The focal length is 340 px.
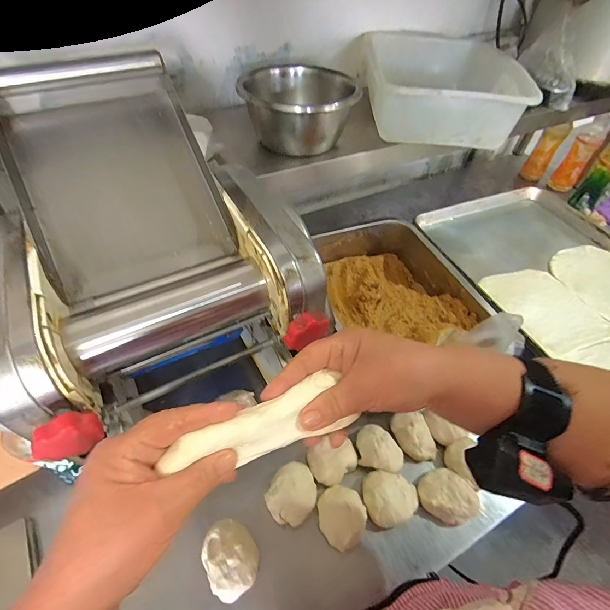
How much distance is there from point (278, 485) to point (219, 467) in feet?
0.99

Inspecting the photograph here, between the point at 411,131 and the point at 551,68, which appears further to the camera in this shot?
the point at 551,68

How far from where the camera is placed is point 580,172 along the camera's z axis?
3.413ft

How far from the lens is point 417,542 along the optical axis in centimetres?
48.3

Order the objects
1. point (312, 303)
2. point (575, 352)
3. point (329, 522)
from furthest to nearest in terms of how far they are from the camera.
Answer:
point (575, 352), point (329, 522), point (312, 303)

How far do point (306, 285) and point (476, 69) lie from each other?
67.2cm

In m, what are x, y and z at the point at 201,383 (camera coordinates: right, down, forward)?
(-0.183, 0.139, 0.611)

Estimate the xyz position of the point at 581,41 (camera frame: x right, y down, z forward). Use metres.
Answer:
(0.567, -0.541, 0.708)

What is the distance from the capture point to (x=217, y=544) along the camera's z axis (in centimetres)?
44.6

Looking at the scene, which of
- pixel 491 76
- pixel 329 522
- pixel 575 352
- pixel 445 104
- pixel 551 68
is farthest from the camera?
pixel 551 68

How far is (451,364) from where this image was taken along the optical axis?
0.806 feet

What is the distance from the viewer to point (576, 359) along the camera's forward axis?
23.03 inches

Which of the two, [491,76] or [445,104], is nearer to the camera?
[445,104]

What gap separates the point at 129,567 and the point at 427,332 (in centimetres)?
49.2

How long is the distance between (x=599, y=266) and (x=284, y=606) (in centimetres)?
95.0

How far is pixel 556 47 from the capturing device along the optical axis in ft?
2.32

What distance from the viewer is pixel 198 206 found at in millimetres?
400

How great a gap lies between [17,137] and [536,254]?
0.89 meters

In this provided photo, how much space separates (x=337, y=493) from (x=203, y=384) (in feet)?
0.94

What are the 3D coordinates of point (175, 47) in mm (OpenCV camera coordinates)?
(-226, -450, 602)

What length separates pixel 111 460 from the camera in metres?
0.20

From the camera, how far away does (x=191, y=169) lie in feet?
1.33
